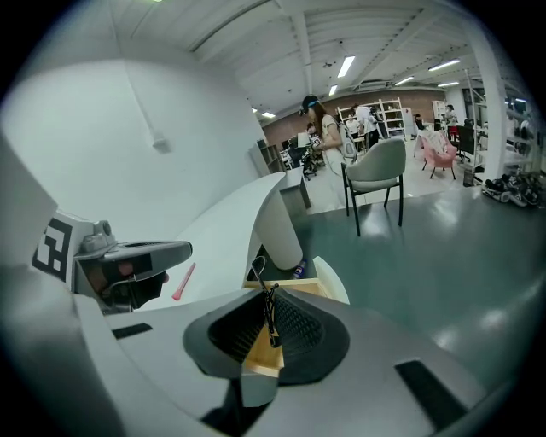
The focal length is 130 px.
[request] Give the depth of the drawer at pixel (312,288) relative to the camera. No need to be exact.
[reply] Somewhere near 0.30 meters.
[request] Identify whichever of the surface at (318,114) and the surface at (212,225) lies farther from the camera.
[reply] I think the surface at (318,114).
[request] Compute the norm of the vector from the surface at (256,103) to the drawer at pixel (312,288). No need to be exact.
[reply] Roughly 4.99 meters.
